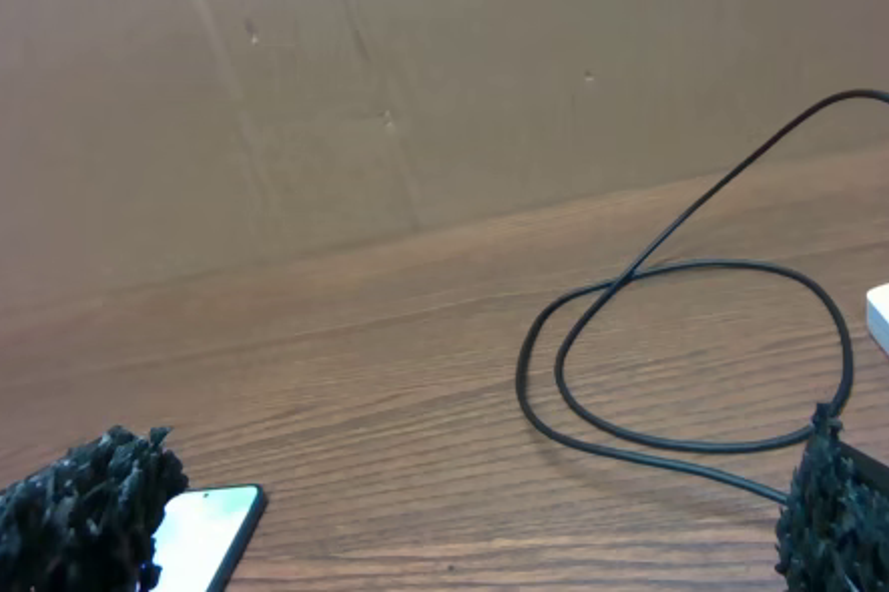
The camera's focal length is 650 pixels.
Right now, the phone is 13.2 inches from the gripper tips.
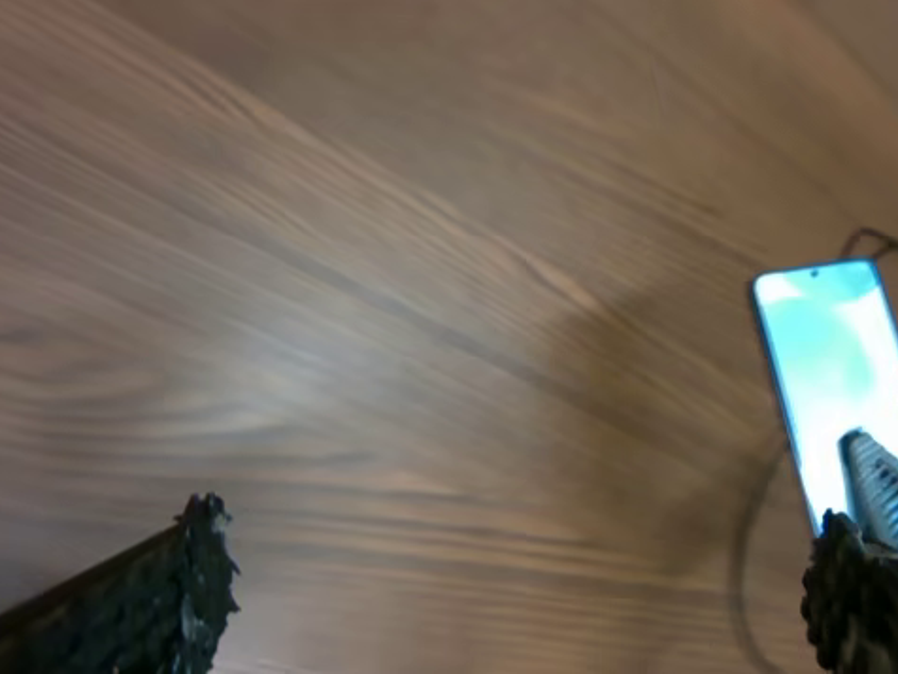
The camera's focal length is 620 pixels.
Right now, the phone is 10.6 inches from the gripper tips.
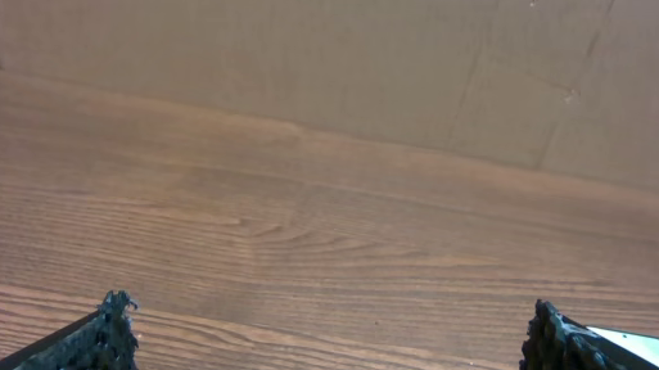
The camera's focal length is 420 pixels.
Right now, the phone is 14.6 inches from the gripper tips.
